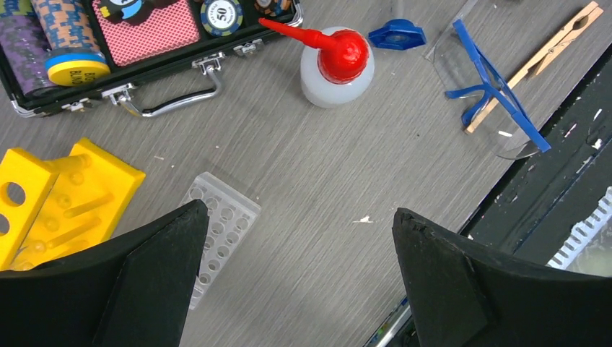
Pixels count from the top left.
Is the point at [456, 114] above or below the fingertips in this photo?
above
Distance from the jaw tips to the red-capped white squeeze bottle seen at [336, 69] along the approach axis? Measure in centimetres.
10.0 centimeters
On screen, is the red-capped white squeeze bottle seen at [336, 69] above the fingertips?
yes
